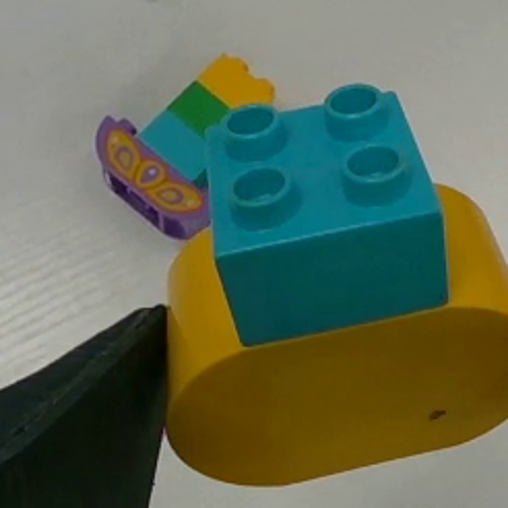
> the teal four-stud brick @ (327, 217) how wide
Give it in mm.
30mm, roughly.
